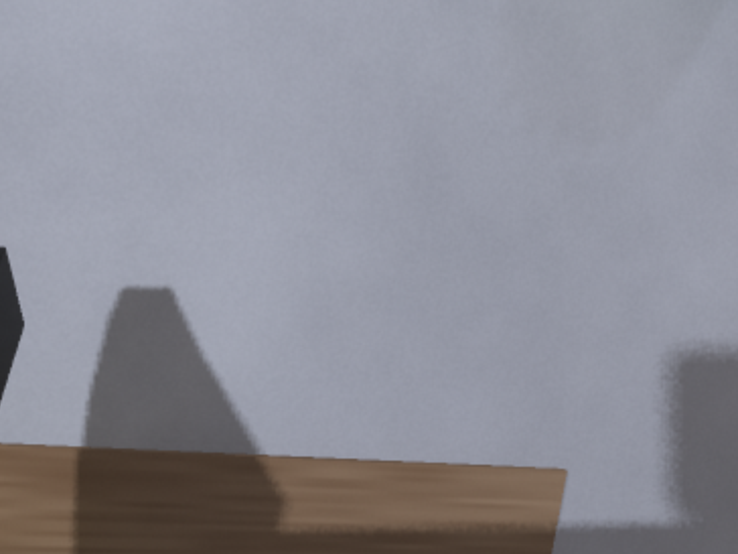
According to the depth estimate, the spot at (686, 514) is 205 mm from the camera.
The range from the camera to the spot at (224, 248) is 163 mm.
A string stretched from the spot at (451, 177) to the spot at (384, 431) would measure 46 mm.
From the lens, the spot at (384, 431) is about 180 mm away.
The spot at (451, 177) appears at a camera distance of 173 mm.
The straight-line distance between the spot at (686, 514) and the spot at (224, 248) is 108 mm.
